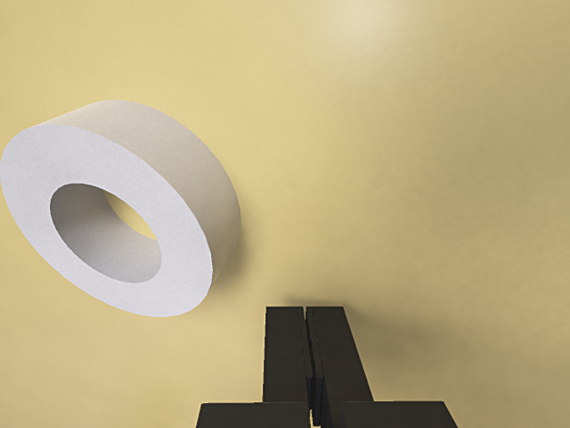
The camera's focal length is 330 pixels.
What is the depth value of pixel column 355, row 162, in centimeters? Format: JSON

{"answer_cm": 7.7}

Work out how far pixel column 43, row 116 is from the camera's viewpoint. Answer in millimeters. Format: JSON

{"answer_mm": 94}

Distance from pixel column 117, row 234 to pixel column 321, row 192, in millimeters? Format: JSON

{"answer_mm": 67}

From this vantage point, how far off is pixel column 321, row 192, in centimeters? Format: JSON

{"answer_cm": 8.4}

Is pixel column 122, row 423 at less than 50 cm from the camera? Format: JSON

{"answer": true}

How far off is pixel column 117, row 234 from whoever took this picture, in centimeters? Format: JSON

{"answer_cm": 10.6}

